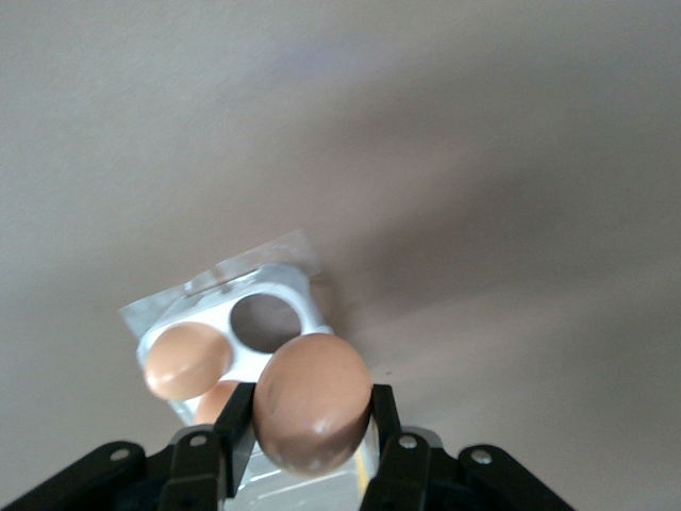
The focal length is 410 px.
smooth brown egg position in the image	column 311, row 402
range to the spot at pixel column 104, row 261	252 mm.
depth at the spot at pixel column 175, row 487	92 mm.
